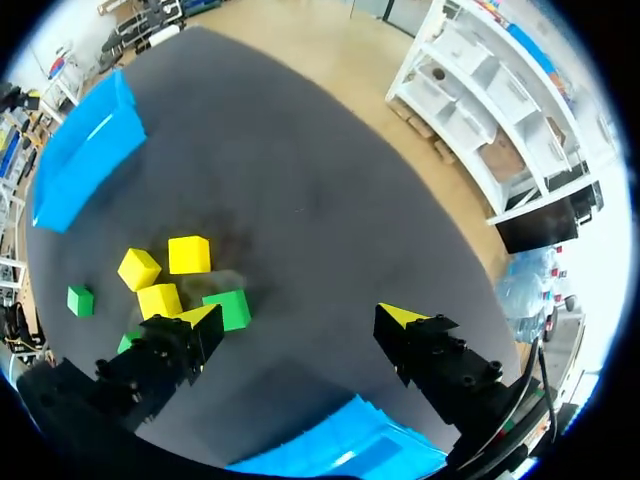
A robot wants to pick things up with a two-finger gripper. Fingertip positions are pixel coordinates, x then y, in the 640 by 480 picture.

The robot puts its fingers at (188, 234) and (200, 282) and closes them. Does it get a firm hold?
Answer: Yes

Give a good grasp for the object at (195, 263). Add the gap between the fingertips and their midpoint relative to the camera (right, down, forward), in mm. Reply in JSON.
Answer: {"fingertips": [[182, 234], [208, 282]], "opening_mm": 52, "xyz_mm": [-101, 22, 169]}

